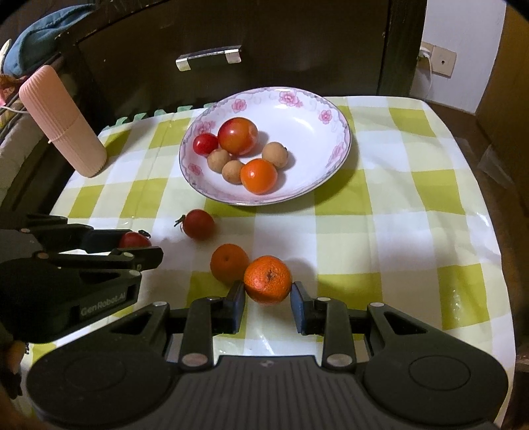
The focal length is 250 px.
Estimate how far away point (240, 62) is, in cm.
27.3
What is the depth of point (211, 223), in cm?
22.3
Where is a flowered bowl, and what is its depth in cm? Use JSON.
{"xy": [330, 109], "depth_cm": 25.0}
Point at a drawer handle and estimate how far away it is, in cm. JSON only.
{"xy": [208, 56], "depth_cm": 25.1}
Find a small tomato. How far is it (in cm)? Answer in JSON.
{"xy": [198, 224], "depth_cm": 21.9}
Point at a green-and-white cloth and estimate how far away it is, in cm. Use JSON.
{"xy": [396, 215], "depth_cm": 21.3}
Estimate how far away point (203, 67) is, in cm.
28.2
